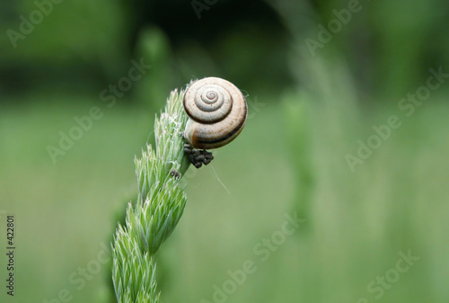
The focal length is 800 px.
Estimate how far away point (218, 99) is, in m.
0.191
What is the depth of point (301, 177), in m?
0.234
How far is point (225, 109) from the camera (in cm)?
19.2
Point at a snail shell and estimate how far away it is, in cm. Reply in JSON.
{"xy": [214, 112], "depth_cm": 19.2}
